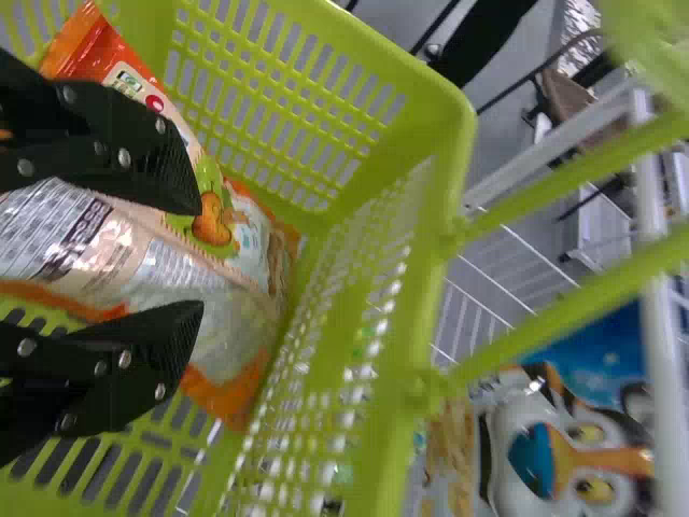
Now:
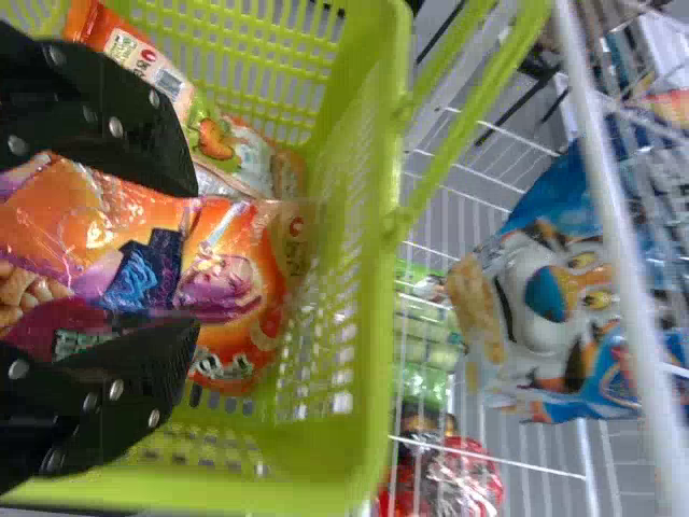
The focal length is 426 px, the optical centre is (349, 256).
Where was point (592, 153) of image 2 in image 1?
[661, 370]
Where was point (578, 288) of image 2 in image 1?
[575, 465]
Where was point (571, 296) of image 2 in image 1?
[564, 472]
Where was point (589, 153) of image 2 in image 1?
[656, 368]
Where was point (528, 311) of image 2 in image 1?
[509, 470]
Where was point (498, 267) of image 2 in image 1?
[489, 403]
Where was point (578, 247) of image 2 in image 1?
[585, 414]
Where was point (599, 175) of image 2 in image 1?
[667, 408]
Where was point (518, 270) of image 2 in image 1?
[510, 415]
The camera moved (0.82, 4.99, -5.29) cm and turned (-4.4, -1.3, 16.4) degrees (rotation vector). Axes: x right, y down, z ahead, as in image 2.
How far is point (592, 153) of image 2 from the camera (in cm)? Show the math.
Match in image 1: (661, 370)
Lens distortion: small
With the camera's turn undone = (661, 370) rotated by (4.4, 1.3, -16.4) degrees = (688, 244)
Parallax in x = 688 - 592 = 96 px
Pixels from centre = 688 - 349 = 339 px
Depth = (focal length · move right - pixels from centre · move ahead) / parallax = (426 · 0.82 - 339 · (-5.29)) / 96 = (349.32 - (-1793.31)) / 96 = 2142.63 / 96 = 22.3 cm
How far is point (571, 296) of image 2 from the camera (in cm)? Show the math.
Match in image 1: (564, 472)
Lens distortion: small
With the camera's turn undone = (564, 472) rotated by (4.4, 1.3, -16.4) degrees = (617, 367)
Parallax in y = 367 - 296 = 71 px
Pixels from centre = 367 - 256 = 111 px
Depth = (focal length · move down - pixels from centre · move ahead) / parallax = (426 · 4.99 - 111 · (-5.29)) / 71 = (2125.74 - (-587.19)) / 71 = 2712.93 / 71 = 38.2 cm
